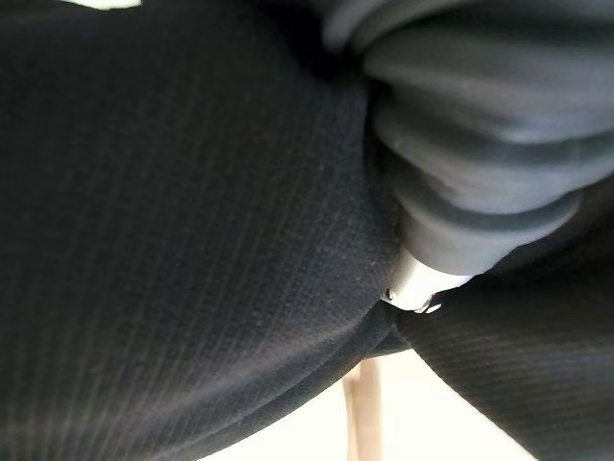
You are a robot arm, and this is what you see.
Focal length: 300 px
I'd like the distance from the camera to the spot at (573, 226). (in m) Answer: Around 0.074 meters.
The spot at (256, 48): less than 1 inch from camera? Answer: No.
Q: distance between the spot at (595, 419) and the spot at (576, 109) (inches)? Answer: Around 2.6 inches.
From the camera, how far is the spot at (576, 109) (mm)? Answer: Around 44 millimeters.
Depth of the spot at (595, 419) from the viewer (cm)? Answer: Around 6.3 centimeters.
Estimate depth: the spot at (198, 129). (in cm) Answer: Around 5.3 centimeters.
